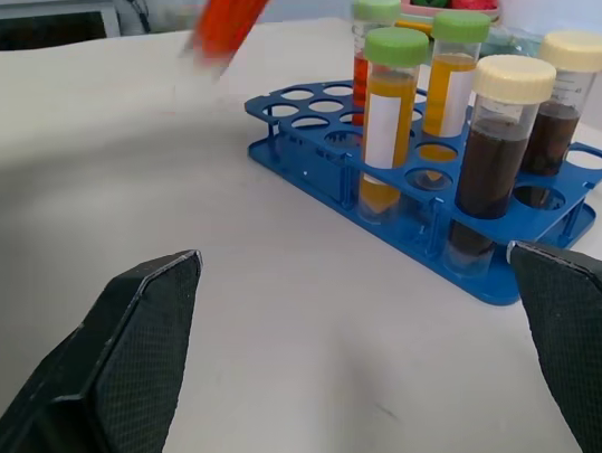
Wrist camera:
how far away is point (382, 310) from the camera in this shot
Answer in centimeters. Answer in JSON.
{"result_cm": 23.4}
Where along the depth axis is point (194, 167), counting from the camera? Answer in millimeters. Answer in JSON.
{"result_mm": 362}
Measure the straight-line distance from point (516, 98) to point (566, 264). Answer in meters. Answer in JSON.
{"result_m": 0.137}
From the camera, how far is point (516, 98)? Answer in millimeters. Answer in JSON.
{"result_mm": 190}
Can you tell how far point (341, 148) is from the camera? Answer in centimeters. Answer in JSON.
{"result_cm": 30.6}
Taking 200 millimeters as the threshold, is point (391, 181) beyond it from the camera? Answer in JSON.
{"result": true}
